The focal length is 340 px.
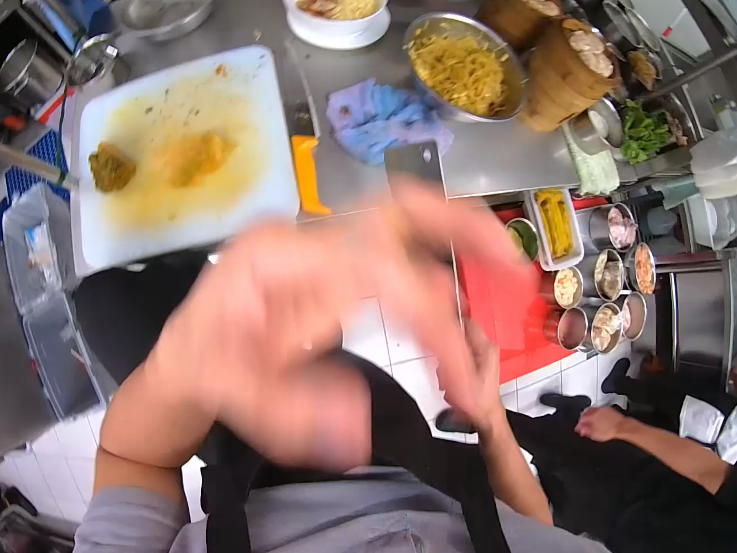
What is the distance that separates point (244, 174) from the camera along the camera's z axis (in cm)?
48.3

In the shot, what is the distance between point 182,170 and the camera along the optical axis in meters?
0.460

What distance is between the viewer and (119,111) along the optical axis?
44.4cm

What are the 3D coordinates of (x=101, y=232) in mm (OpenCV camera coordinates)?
(-438, -75, 437)

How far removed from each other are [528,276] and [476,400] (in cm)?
65.4

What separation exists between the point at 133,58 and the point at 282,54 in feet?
1.078

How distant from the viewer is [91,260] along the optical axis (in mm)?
437

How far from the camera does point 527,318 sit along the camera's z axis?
0.939m

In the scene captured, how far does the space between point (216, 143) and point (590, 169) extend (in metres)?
0.749

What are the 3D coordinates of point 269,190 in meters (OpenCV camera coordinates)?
(-0.149, -0.132, 0.497)

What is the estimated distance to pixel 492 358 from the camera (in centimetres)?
38.2

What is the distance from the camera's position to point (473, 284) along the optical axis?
90.5 centimetres

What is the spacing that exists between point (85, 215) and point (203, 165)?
0.800 feet

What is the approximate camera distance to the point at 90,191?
43.5 centimetres

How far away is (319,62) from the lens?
0.538 m

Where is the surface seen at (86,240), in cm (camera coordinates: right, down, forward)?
(-47.9, -6.4, 43.6)
